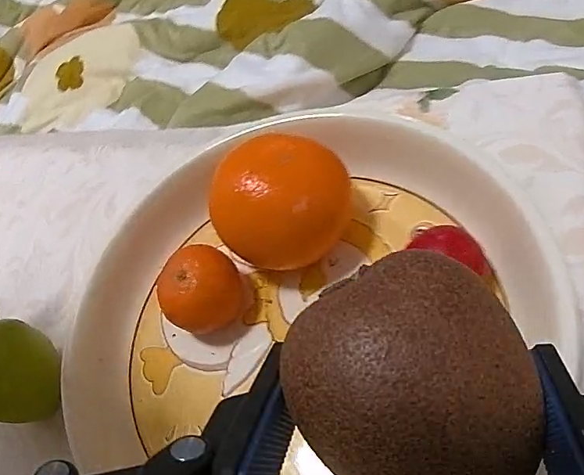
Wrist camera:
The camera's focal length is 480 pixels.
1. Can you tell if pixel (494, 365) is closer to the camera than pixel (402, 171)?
yes
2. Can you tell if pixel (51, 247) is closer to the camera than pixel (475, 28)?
yes
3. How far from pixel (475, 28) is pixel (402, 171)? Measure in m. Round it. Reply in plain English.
A straight line from pixel (402, 171) to pixel (475, 28) would be 0.48m long.
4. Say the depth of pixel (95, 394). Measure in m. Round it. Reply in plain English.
Pixel (95, 394) has a depth from the camera of 0.19m.
